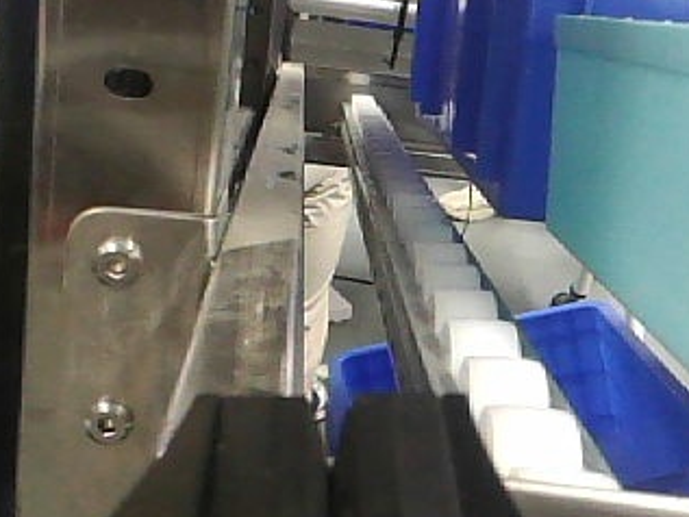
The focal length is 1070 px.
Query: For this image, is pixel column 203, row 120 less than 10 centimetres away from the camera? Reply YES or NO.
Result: NO
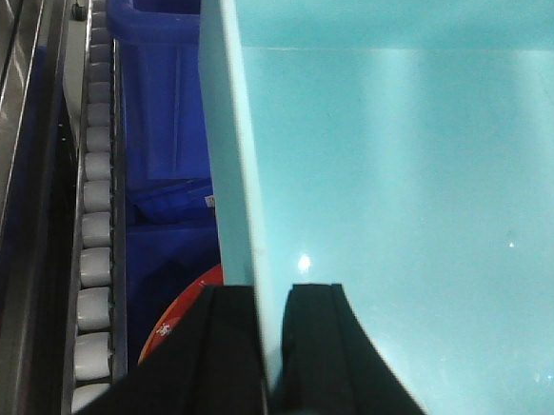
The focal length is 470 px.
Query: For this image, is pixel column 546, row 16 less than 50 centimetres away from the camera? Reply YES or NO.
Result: YES
